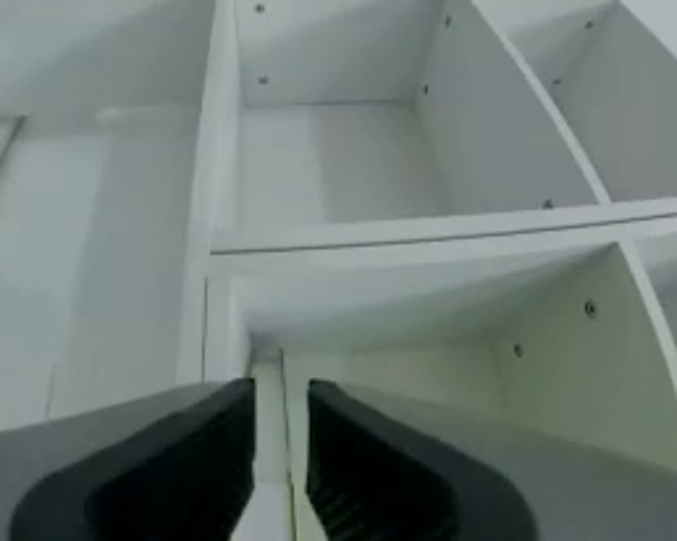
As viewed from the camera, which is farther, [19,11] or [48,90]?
[48,90]

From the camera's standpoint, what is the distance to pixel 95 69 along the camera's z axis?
0.482 m

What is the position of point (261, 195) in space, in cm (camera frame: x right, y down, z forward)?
(-10.8, -10.3, 54.0)

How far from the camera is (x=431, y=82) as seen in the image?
0.572 meters

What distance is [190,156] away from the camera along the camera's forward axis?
1.843ft

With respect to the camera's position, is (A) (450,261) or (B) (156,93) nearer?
(A) (450,261)

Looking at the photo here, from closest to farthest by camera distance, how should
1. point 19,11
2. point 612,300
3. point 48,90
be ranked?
point 612,300 < point 19,11 < point 48,90

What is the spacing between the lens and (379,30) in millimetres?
513

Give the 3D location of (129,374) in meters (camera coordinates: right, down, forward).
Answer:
(-0.238, 0.129, 0.428)

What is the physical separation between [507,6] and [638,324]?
49.3 centimetres

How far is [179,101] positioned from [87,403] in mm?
466

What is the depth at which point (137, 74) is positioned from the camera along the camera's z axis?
507mm

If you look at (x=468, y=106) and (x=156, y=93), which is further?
(x=156, y=93)

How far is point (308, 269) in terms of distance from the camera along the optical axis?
242mm

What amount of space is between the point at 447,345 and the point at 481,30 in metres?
0.380

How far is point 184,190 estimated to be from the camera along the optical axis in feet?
1.758

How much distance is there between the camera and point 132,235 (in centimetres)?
49.9

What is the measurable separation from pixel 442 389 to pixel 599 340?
0.193m

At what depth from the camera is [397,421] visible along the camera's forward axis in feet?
0.316

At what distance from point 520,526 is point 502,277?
0.258 m

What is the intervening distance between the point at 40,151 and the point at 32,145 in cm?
2.6

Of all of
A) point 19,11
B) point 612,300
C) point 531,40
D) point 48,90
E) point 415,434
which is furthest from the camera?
point 531,40

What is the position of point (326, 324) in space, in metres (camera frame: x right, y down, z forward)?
(-0.010, 0.046, 0.345)
